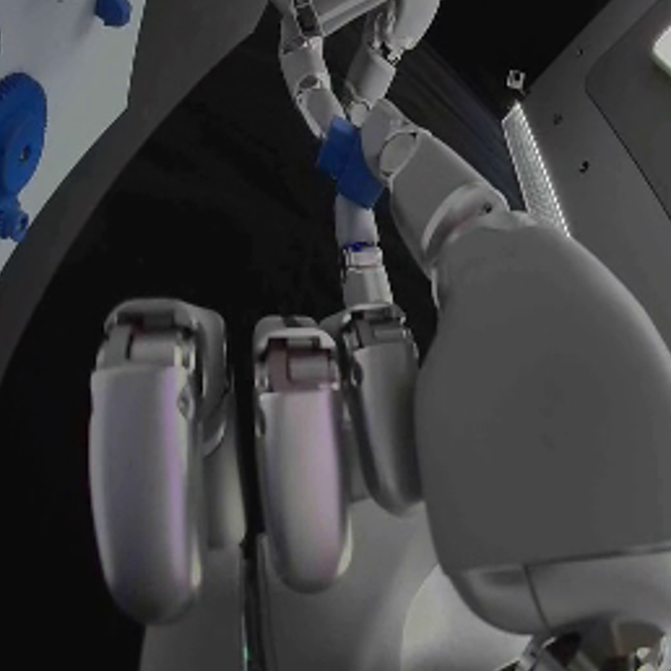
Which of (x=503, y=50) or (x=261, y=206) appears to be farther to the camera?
(x=503, y=50)

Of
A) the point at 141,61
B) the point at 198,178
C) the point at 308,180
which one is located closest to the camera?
the point at 141,61

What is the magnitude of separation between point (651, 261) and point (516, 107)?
1765 mm

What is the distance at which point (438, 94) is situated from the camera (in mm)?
1876

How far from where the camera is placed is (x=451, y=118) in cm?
185.1

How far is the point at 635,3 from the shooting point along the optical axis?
1.285m

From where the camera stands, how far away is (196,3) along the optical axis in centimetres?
30.0

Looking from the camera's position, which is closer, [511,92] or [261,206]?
[261,206]

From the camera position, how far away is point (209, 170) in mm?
768

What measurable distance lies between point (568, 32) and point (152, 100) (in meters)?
2.933

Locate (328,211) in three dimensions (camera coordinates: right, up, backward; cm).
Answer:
(-2.3, 26.3, -92.1)

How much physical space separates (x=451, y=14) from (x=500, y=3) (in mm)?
379

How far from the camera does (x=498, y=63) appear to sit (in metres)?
2.174

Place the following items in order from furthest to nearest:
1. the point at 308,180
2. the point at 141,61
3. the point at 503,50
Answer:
the point at 503,50, the point at 308,180, the point at 141,61

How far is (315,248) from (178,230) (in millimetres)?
334

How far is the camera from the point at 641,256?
3.768 feet

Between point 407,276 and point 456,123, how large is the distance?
134.4 cm

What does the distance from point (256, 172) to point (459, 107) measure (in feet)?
5.785

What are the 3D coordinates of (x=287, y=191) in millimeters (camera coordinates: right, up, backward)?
(-134, 295, -887)

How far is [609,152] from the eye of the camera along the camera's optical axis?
1400mm

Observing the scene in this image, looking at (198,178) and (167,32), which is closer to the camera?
(167,32)

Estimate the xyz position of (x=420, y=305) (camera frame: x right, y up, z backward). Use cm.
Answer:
(24.1, 6.8, -97.3)

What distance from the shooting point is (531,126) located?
2.097 meters
